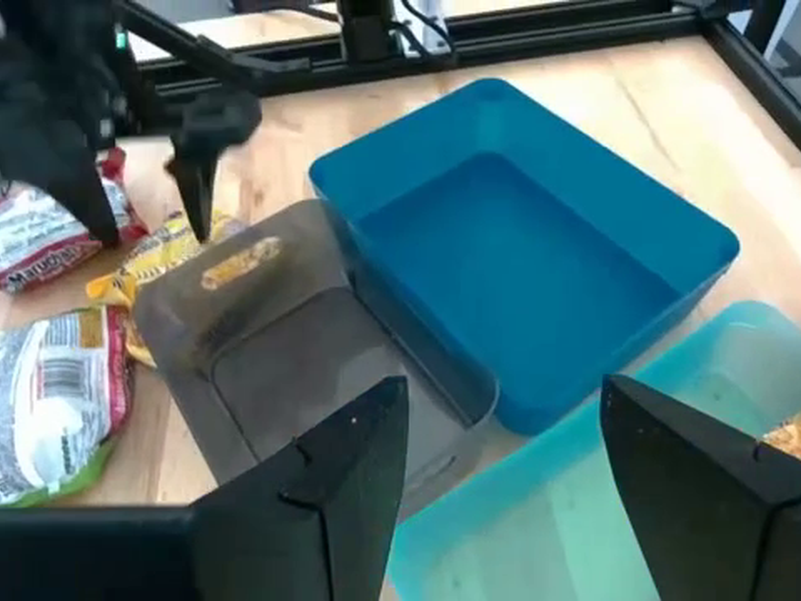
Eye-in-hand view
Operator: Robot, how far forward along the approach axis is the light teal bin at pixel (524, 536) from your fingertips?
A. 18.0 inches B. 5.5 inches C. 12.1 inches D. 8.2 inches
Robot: B.
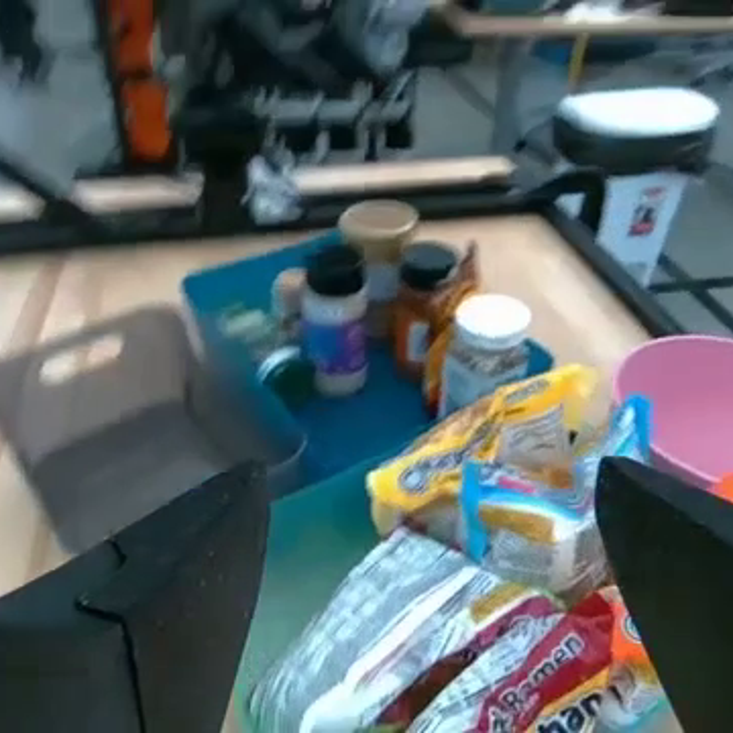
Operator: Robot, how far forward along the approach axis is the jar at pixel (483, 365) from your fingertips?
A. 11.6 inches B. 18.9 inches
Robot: A.
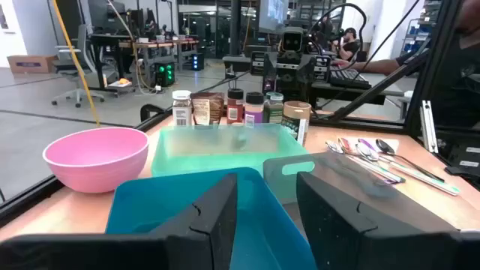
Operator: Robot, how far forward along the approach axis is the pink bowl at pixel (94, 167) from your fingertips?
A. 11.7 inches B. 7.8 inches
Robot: B.
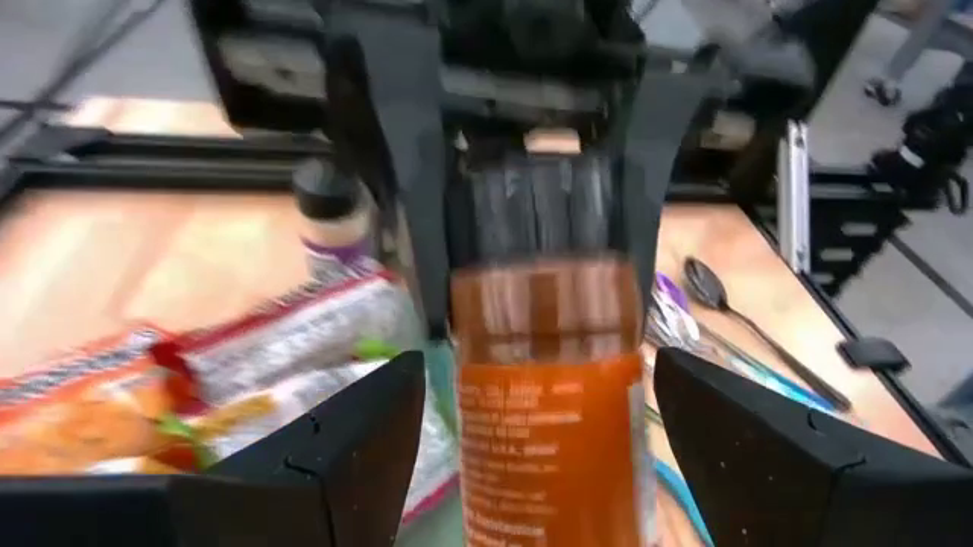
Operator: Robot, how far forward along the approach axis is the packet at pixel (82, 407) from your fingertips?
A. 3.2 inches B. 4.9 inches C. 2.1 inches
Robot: A.
